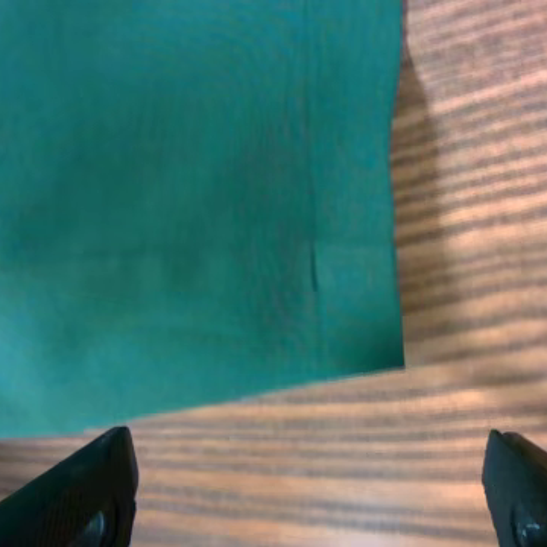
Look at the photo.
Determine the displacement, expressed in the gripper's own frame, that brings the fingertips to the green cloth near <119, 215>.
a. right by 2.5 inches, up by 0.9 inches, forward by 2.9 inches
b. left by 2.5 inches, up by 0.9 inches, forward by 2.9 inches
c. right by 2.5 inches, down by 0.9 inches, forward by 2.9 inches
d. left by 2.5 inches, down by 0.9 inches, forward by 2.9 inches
b.
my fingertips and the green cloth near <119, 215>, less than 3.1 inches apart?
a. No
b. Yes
a.
